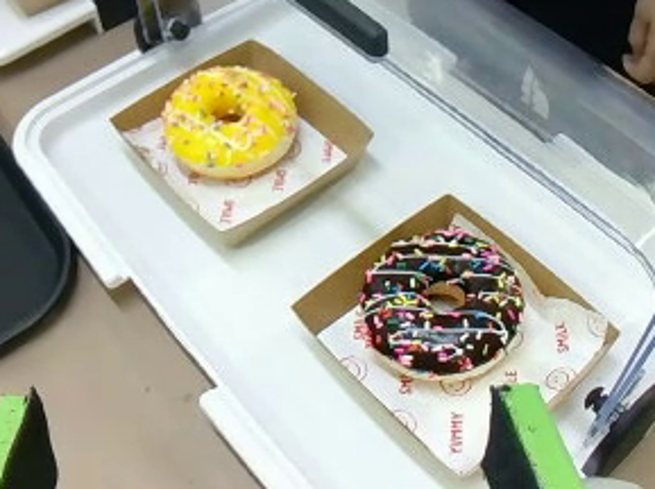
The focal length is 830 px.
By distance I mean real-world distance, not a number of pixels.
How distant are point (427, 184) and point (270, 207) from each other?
107mm

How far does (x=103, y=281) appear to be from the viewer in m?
0.53

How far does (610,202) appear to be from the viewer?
0.35 metres

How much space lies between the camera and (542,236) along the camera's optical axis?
518 millimetres

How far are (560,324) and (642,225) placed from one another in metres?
0.14

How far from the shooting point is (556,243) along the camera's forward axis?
1.683ft

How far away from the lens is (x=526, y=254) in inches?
19.72

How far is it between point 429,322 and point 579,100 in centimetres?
15.5

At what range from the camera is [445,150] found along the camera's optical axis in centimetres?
56.8

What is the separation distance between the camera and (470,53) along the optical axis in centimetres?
40.4

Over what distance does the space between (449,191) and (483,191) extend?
2.3 centimetres

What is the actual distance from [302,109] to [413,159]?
0.308 feet

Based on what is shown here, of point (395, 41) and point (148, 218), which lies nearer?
point (395, 41)

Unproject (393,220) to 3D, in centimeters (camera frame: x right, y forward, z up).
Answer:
(4.3, 54.0, 1.5)

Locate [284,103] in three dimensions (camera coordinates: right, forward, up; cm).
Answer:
(-3.0, 57.1, 9.9)

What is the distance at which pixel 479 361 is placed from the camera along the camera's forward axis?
45.2 cm

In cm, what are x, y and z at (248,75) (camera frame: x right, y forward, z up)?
(-5.7, 58.1, 12.0)

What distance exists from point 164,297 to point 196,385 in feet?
0.23

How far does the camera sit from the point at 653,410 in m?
0.41
